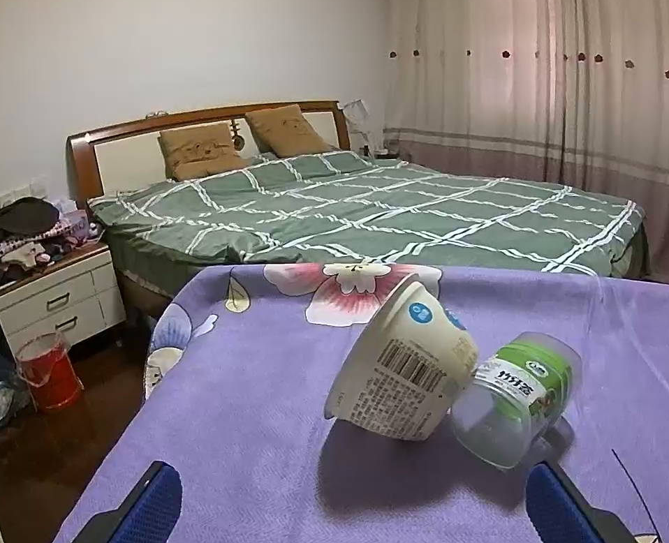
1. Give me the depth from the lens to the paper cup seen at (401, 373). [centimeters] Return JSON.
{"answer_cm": 19.1}
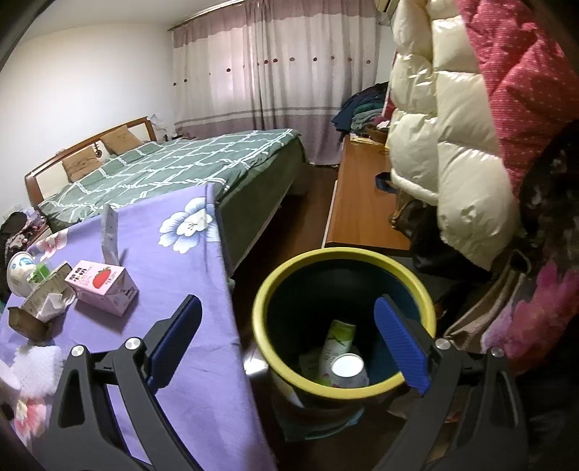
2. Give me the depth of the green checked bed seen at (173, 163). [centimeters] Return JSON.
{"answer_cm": 145.1}
